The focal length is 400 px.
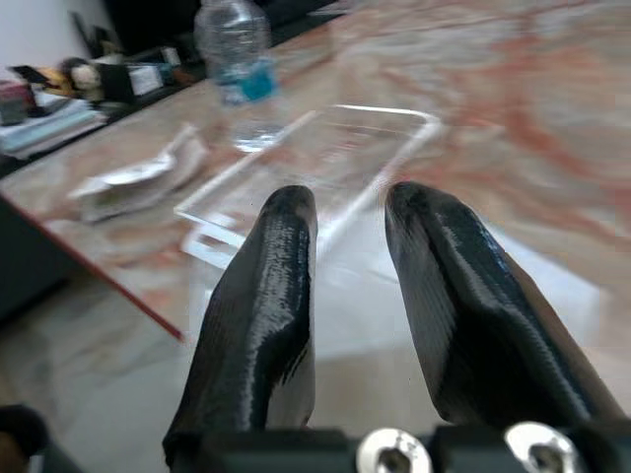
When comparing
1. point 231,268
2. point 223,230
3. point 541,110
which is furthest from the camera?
point 541,110

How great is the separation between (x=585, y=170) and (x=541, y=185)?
0.031 meters

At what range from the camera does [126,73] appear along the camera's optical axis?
1.038 metres

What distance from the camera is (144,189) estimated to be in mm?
304

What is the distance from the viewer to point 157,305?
8.55 inches

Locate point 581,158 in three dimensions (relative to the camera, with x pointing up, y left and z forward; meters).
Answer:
(0.048, -0.171, 0.258)

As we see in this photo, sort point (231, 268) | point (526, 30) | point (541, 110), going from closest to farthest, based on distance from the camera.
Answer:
1. point (231, 268)
2. point (541, 110)
3. point (526, 30)

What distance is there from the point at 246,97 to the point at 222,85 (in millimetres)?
21

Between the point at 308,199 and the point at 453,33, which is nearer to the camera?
the point at 308,199

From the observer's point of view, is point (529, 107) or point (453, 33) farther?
point (453, 33)

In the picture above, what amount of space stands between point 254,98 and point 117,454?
887 mm

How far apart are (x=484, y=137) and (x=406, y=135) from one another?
5.8 cm

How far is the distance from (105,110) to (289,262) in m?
1.149

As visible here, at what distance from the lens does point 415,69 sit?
0.443 meters

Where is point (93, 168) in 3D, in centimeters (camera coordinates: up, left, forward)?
(6.4, 22.3, 40.2)

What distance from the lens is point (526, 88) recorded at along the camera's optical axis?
1.165 ft

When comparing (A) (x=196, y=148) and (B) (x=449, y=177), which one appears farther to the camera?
(A) (x=196, y=148)

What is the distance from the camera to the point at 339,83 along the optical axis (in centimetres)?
45.2

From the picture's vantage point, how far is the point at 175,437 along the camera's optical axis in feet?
0.198

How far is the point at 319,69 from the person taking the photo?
507 millimetres

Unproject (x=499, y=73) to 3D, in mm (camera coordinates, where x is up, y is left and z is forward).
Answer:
(156, -180, 394)

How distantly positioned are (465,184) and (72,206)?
31.1 centimetres

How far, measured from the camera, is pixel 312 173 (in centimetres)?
29.7
